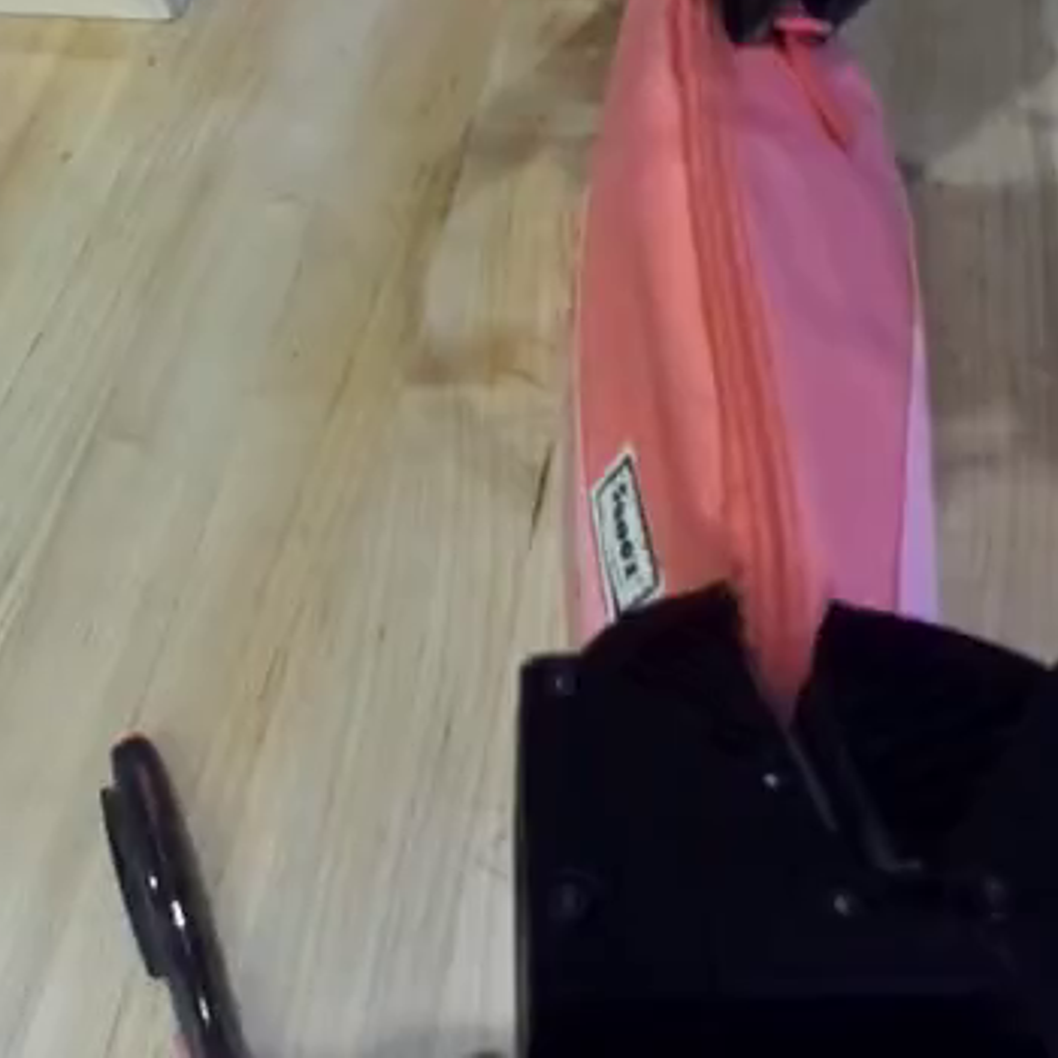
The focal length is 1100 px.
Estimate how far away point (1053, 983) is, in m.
0.095
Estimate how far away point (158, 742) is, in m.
0.275
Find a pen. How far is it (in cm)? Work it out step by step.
Position in the image: (161, 908)
Endpoints: (128, 913), (203, 891)
Apparent size = sqrt((203 - 128)^2 + (913 - 891)^2) = 78 px
Actual size: about 1.7 cm
Depth = focal length * actual size / apparent size = 1100 * 1.7 / 78 = 24.0 cm
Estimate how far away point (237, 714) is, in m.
0.276
